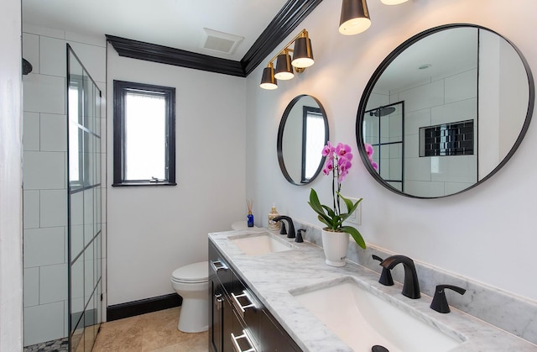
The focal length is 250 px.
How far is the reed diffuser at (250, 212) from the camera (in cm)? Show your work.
Edge pixels: (249, 200), (250, 227)
Physical size ~ 25.6 cm
Size in pixels = sqrt((250 - 249)**2 + (227 - 200)**2) = 27 px
Depth = focal length * physical size / size in pixels = 250 * 25.6 / 27 = 237.0 cm
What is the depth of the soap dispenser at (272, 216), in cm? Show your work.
Edge pixels: (273, 203), (274, 230)
Physical size ~ 20.4 cm
Size in pixels = sqrt((274 - 273)**2 + (230 - 203)**2) = 27 px
Depth = focal length * physical size / size in pixels = 250 * 20.4 / 27 = 188.9 cm
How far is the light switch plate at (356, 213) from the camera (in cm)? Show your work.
Edge pixels: (354, 197), (354, 224)
Physical size ~ 13.5 cm
Size in pixels = 224 - 197 = 27 px
Depth = focal length * physical size / size in pixels = 250 * 13.5 / 27 = 125.0 cm
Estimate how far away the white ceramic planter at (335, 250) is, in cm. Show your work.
Edge pixels: (335, 231), (335, 266)
Physical size ~ 16.5 cm
Size in pixels = 266 - 231 = 35 px
Depth = focal length * physical size / size in pixels = 250 * 16.5 / 35 = 117.9 cm
